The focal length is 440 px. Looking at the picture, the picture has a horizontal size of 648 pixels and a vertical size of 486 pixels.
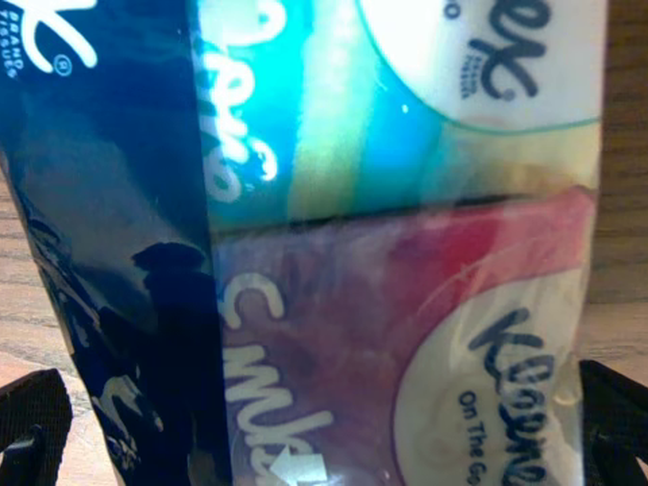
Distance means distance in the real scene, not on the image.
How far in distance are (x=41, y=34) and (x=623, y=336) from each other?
13.3 cm

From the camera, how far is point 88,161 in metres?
0.050

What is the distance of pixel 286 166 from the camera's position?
4.8cm

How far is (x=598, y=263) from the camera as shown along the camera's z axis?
0.105 metres

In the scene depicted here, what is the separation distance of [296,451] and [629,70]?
101mm

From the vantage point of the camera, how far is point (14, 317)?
12.0cm

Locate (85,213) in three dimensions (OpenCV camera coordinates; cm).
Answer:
(-2.8, -0.3, 5.2)

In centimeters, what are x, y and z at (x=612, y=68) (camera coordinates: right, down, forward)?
(6.2, -3.7, 9.2)

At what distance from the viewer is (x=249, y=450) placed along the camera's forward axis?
57 millimetres

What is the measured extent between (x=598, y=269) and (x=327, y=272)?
8.6 cm

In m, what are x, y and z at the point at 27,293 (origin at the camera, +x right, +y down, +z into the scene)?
(-0.080, 0.014, 0.117)

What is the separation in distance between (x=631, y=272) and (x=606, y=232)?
0.012 m

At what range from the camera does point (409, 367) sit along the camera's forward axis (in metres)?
0.053

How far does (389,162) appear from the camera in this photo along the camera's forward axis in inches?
1.88

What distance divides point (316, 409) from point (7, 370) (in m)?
0.116

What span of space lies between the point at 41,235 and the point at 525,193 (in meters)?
0.058

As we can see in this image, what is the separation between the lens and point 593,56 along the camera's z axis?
0.143ft

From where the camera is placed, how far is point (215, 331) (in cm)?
5.2
